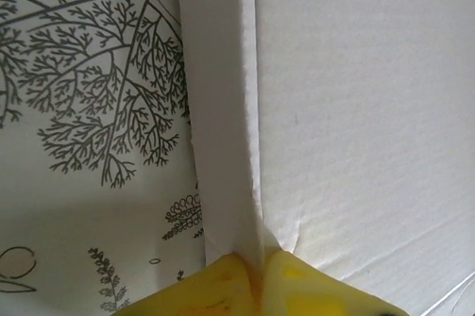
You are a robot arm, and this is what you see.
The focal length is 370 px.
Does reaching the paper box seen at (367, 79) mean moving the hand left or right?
right

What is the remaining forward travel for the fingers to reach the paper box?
roughly 2.4 cm

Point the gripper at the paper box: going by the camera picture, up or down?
up

